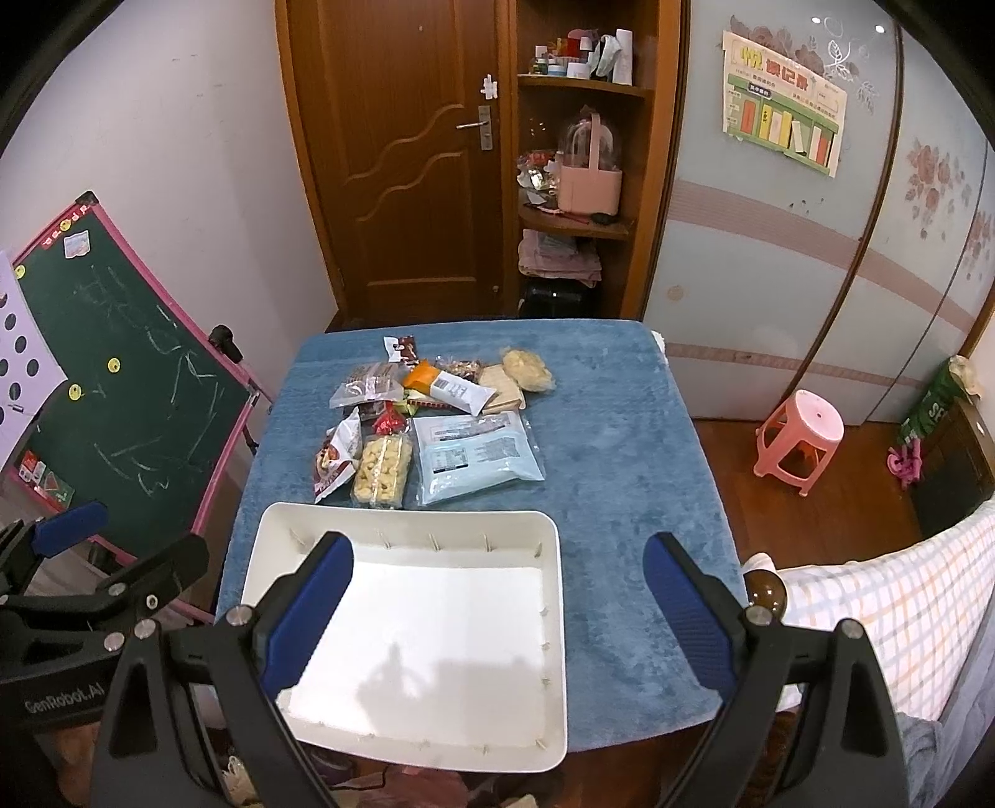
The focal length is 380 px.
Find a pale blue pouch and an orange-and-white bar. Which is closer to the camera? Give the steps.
Pale blue pouch: pixel (476, 457), depth ≈ 46.6 cm
Orange-and-white bar: pixel (451, 389), depth ≈ 52.1 cm
Comparison: 46.6 < 52.1
Closer to the camera: pale blue pouch
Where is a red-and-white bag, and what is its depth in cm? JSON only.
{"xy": [336, 460], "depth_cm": 44.0}
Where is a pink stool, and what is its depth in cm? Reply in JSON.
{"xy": [800, 439], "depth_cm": 101.6}
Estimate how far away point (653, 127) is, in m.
0.596
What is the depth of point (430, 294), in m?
1.737
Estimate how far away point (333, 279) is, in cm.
164.2
